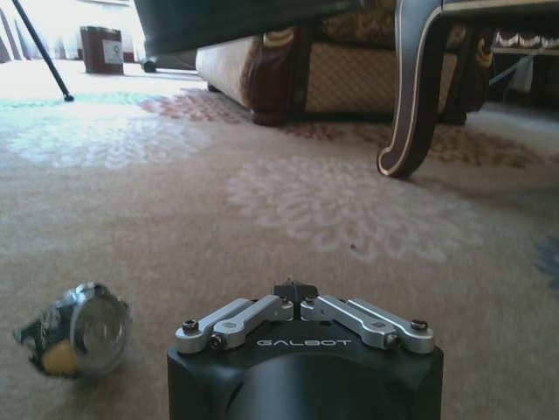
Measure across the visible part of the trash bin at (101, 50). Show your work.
True size: about 21.4 cm
Edges: (83, 50), (121, 50)
Apparent size = 121 - 83 = 38 px
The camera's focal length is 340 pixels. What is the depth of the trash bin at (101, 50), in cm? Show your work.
Distance = focal length * true size / apparent size = 340 * 21.4 / 38 = 191.5 cm
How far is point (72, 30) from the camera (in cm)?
293.7
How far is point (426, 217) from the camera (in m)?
0.561
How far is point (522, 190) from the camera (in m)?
0.721
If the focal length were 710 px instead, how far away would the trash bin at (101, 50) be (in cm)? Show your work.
Distance = focal length * true size / apparent size = 710 * 21.4 / 38 = 399.8 cm
